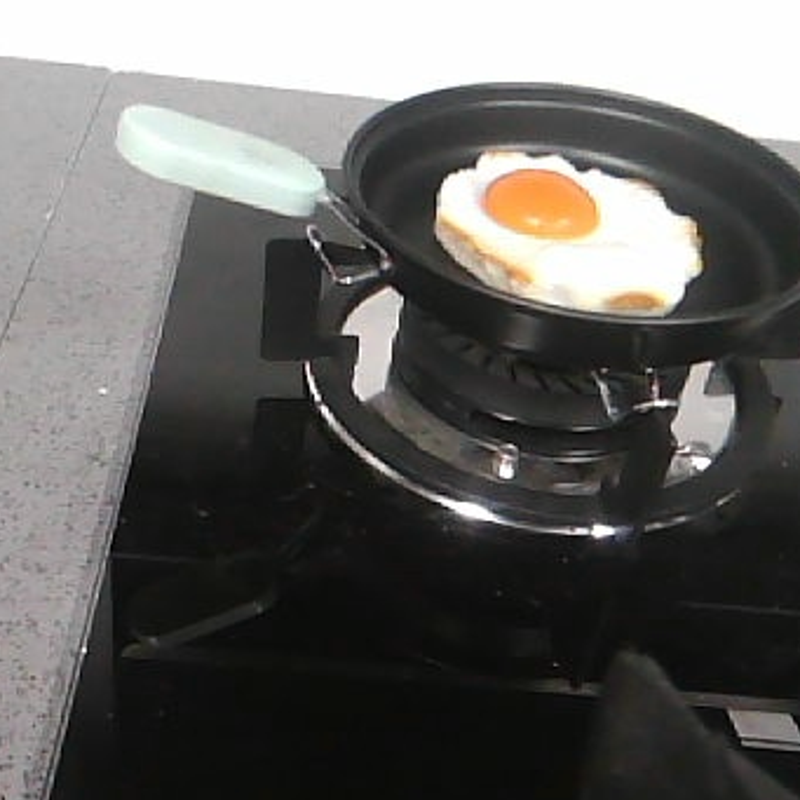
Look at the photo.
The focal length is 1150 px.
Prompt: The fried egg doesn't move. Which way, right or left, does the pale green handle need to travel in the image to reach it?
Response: right

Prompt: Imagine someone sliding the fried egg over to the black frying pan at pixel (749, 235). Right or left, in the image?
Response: right

